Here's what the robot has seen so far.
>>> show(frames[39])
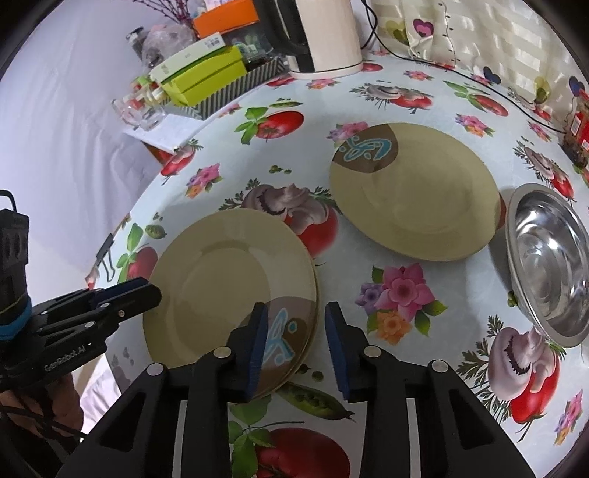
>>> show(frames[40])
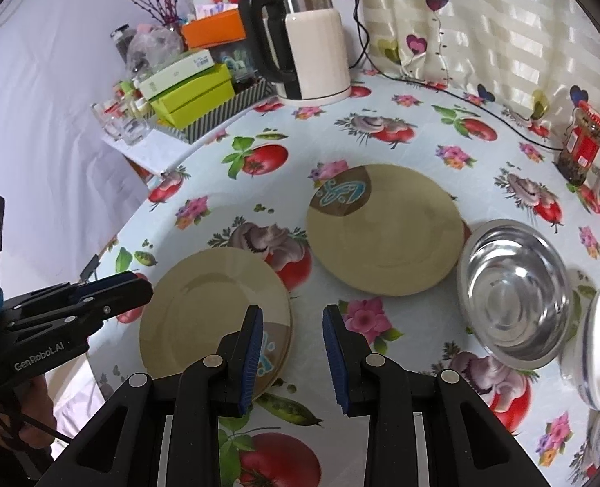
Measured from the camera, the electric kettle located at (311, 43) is 0.303 m away.
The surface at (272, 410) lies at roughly 0.162 m from the camera.
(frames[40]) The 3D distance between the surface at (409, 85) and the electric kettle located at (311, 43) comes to 0.236 m.
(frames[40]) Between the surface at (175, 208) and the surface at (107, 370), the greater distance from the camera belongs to the surface at (175, 208).
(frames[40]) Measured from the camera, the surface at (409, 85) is 0.411 m away.
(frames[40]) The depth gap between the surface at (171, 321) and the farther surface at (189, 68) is 0.139 m.
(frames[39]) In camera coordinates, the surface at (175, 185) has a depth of 0.269 m.
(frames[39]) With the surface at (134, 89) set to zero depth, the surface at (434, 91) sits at -0.330 m.
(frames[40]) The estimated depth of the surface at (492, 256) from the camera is 0.177 m.
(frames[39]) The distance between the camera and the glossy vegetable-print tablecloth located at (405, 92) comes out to 0.242 m.
